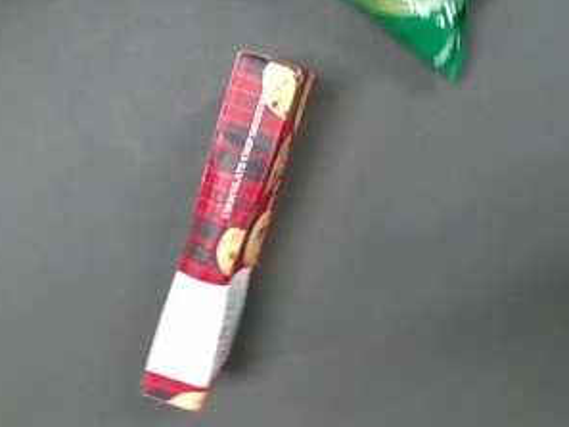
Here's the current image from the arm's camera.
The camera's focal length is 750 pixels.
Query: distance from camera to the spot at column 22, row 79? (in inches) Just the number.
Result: 21.9
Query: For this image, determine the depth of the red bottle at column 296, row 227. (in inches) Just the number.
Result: not found
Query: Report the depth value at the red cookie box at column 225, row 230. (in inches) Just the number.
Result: 18.4
